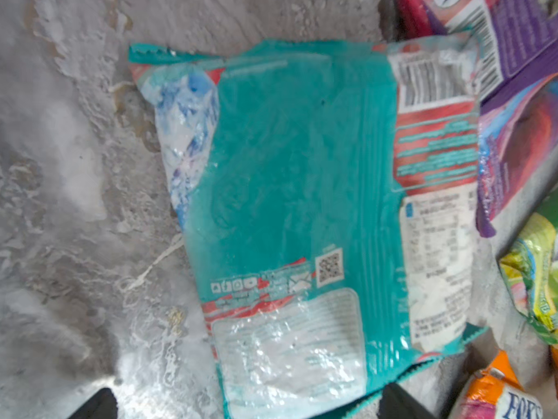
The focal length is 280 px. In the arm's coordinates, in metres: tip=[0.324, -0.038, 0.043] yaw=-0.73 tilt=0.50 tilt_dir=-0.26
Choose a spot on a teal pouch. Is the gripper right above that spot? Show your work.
Teal pouch: pixel (287, 194)
Spot straight below the gripper: (237, 378)
Offset right in the image: about 0.016 m
Offset up in the image: about 0.064 m
Image right, in the arm's axes = (cos(yaw), sin(yaw)) = (cos(-0.73), sin(-0.73)) = (0.745, -0.667)
Image up, in the arm's axes = (-sin(yaw), cos(yaw)) = (0.667, 0.745)
Move = offset right * image right + offset up * image up = 0.016 * (0.745, -0.667) + 0.064 * (0.667, 0.745) = (0.055, 0.037) m
New position = tip + move = (0.324, -0.038) + (0.055, 0.037) = (0.379, -0.001) m
Distance to move = sqrt(0.055^2 + 0.037^2) = 0.066 m
Lined up (within 0.02 m)? 0.066 >= 0.02, so no
